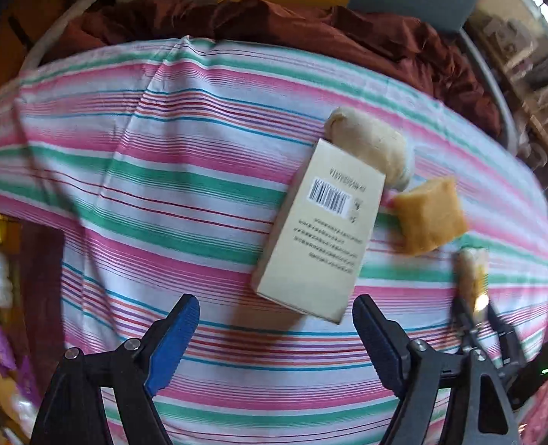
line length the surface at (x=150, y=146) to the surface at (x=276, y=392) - 9 in
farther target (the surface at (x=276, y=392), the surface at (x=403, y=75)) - the surface at (x=403, y=75)
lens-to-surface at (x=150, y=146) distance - 7 in
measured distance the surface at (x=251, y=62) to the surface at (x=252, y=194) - 6 in
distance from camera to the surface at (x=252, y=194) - 7 in
